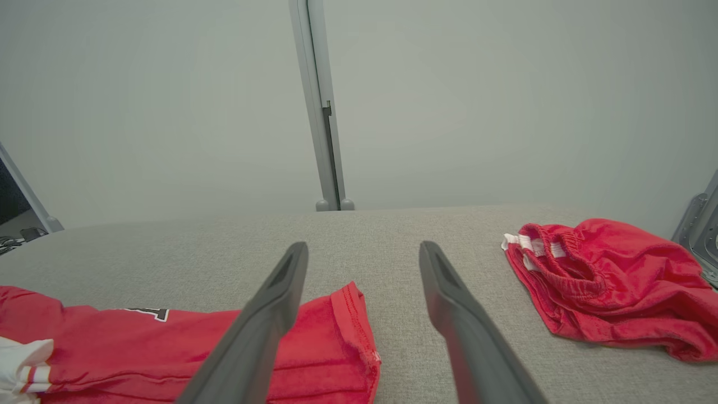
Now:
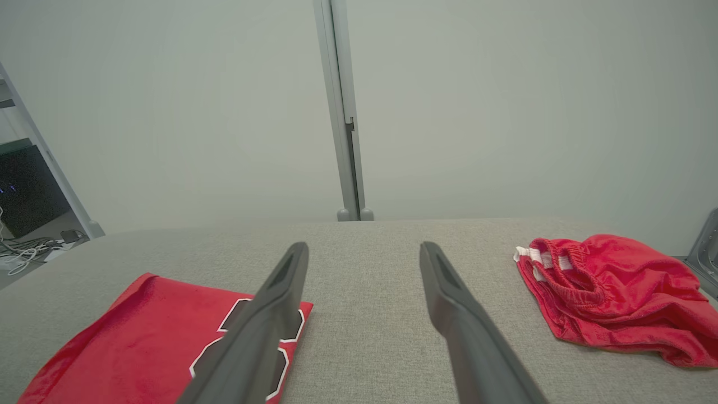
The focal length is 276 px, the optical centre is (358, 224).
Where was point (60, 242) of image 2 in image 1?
[20, 241]
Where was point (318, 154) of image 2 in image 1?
[294, 141]
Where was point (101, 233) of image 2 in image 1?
[59, 228]
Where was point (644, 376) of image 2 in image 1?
[650, 374]
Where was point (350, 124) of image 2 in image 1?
[327, 108]
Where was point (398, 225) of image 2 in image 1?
[378, 214]
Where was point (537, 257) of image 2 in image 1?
[528, 244]
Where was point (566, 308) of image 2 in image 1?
[562, 299]
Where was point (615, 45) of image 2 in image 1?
[600, 25]
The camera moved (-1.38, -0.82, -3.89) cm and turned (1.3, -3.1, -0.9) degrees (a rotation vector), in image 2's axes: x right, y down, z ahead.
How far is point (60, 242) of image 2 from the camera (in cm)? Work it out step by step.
Same point in image 1: (20, 241)
Lens distortion: too large to triangulate
Estimated depth ≈ 135.8 cm
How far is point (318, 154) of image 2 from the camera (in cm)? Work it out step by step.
Same point in image 1: (294, 141)
Lens distortion: small
Without the rotation = (294, 141) rotated by (-1.3, 3.1, 0.9) degrees = (311, 148)
Shift in x = 311 - 318 = -7 px, too small to triangulate
Estimated depth ≈ 78.2 cm
